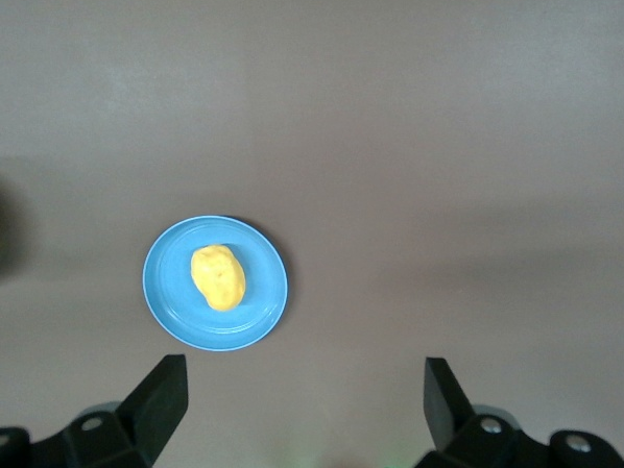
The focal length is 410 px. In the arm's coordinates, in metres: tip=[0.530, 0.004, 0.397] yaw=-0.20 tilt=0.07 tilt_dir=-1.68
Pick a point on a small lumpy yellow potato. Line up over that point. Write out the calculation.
Small lumpy yellow potato: pixel (216, 272)
Where the gripper would land: (323, 208)
Gap right in the image ≈ -0.137 m
Gap up in the image ≈ -0.073 m
Image right, in the arm's axes = (cos(yaw), sin(yaw)) = (cos(-0.20), sin(-0.20)) = (0.980, -0.199)
Image up, in the arm's axes = (-sin(yaw), cos(yaw)) = (0.199, 0.980)
Move = gap right × image right + gap up × image up = -0.137 × (0.980, -0.199) + (-0.073) × (0.199, 0.980) = (-0.149, -0.044) m
New position = tip + move = (0.530, 0.004) + (-0.149, -0.044) = (0.381, -0.040) m
Distance to move = √((-0.149)² + (-0.044)²) = 0.155 m
Lined up to begin with (within 0.02 m)? 0.155 ≥ 0.02, so no
